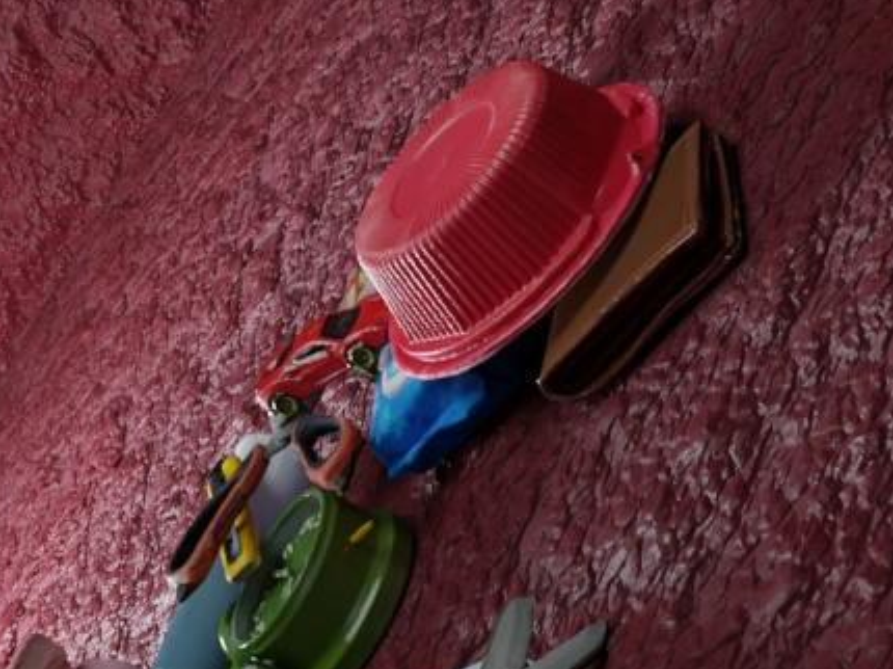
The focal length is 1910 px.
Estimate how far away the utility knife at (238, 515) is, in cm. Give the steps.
Opposite edges: (258, 444), (247, 574)
True span across the line of sight ~ 7.8 cm
Span in pixels = sqrt((258 - 247)**2 + (574 - 444)**2) = 130 px
Depth = focal length * true span / span in pixels = 1910 * 7.8 / 130 = 114.6 cm
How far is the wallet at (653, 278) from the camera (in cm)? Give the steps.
Opposite edges: (726, 141), (551, 398)
True span across the line of sight ~ 14.9 cm
Span in pixels = sqrt((726 - 551)**2 + (398 - 141)**2) = 311 px
Depth = focal length * true span / span in pixels = 1910 * 14.9 / 311 = 91.5 cm
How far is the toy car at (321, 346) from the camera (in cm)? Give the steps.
Opposite edges: (255, 389), (389, 323)
True span across the line of sight ~ 8.6 cm
Span in pixels = sqrt((389 - 255)**2 + (389 - 323)**2) = 149 px
Depth = focal length * true span / span in pixels = 1910 * 8.6 / 149 = 110.2 cm
